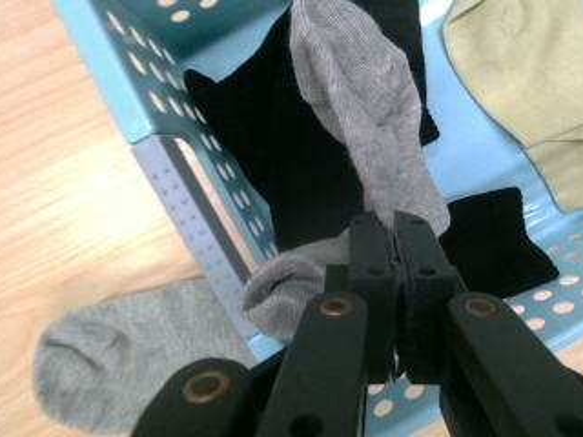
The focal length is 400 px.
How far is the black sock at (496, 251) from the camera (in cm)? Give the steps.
Physical size ≈ 5.9 cm
Edge pixels: (471, 198), (516, 293)
Size in the image = √((516 − 471)² + (293 − 198)²) = 105 px
Depth = focal length × physical size ÷ size in the image = 400 × 5.9 ÷ 105 = 22.5 cm
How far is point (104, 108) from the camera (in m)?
0.204
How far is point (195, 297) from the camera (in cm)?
21.1
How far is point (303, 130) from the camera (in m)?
0.196
